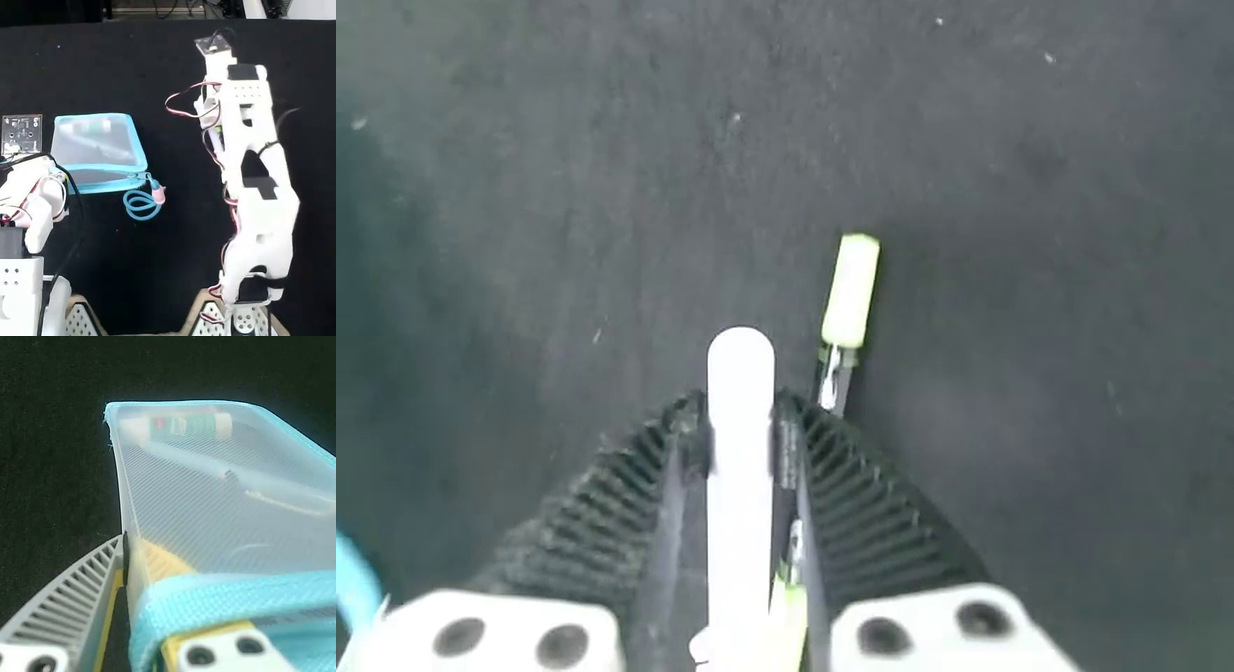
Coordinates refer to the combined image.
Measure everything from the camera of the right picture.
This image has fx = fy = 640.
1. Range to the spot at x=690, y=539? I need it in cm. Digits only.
18.9
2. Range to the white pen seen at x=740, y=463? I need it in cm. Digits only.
12.3
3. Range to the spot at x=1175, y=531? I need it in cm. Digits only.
18.6
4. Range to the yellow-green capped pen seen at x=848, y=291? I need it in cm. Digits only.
16.0
